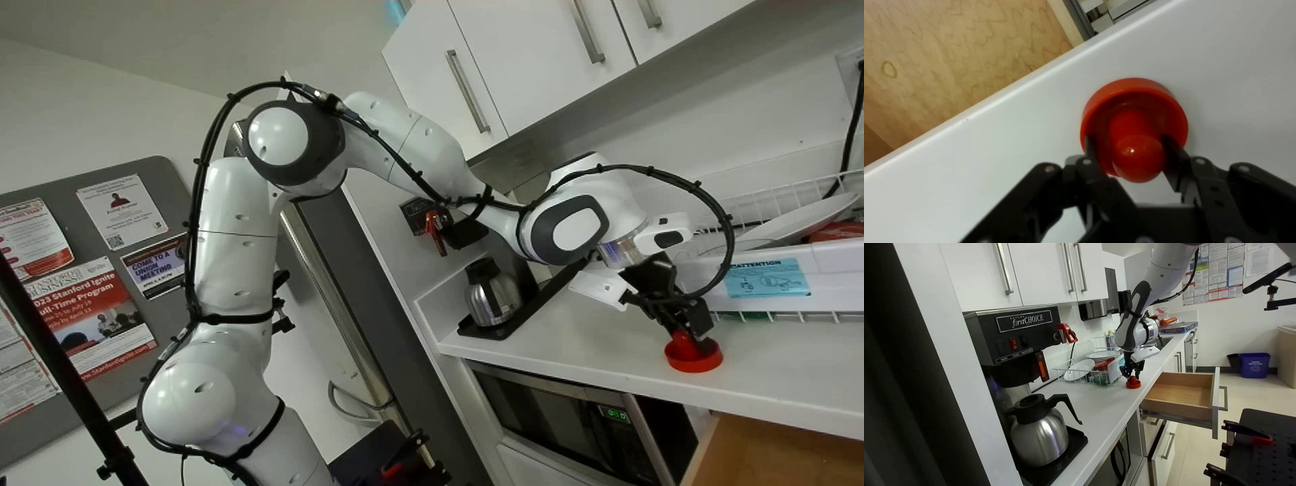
how about the white counter seen at (1016,124), is it farther than 50 centimetres from the camera
(Y/N)
N
Is pixel (905,95) located more distant from the camera compared to pixel (1269,139)? (Y/N)
Y
Compare the depth of pixel (922,14) and pixel (1124,25). Which is farther?
Pixel (922,14)
how far away is pixel (869,116) from the camera in this shot
[centimetres] A rough figure will do.
About 39 centimetres
For this image, determine the depth of pixel (1044,26). [centimetres] A rough figure will do.
About 31 centimetres
What's the spatial distance between pixel (1096,140) and the white counter seen at (1016,124)? [centimetres] A rough figure will do.
About 6 centimetres
Depth estimate for pixel (1096,140), please. [centimetres] A rough figure will do.
About 17 centimetres
